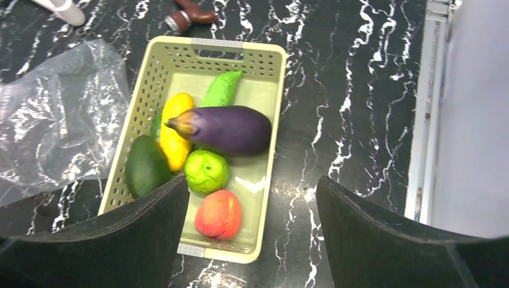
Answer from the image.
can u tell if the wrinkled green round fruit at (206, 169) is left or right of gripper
left
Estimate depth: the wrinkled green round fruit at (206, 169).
35.0 cm
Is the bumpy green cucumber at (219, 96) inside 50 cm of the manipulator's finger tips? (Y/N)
Y
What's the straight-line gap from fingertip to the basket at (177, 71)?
37.1 cm
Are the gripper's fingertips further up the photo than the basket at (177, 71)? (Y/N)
N
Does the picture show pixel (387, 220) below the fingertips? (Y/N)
Y
